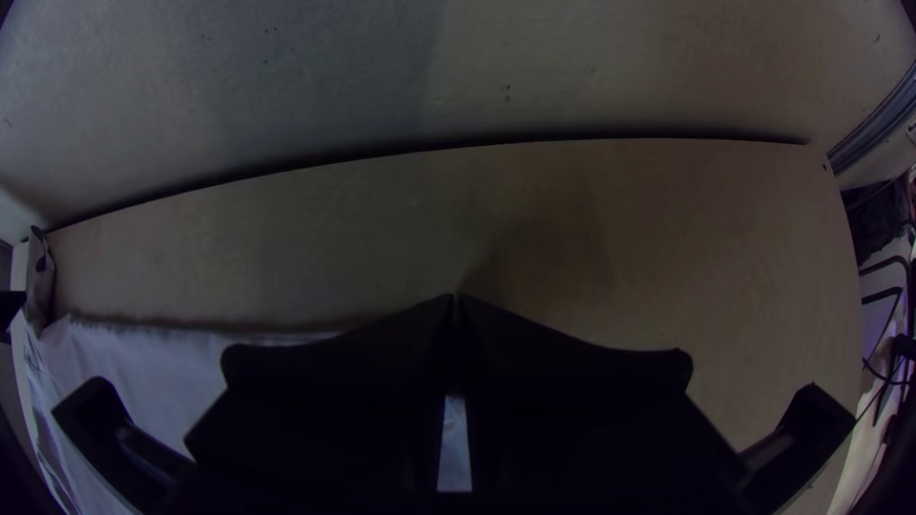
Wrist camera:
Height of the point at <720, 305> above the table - 0.0 centimetres.
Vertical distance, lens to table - 11.7 centimetres.
